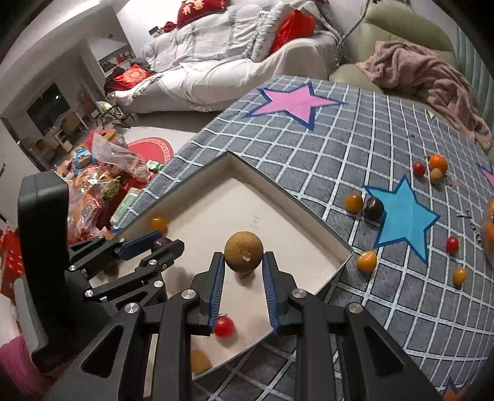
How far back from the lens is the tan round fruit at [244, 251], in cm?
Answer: 11.0
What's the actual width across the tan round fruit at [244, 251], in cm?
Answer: 2.6
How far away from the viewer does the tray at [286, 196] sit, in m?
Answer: 0.199
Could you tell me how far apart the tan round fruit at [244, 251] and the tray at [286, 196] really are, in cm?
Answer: 10.7
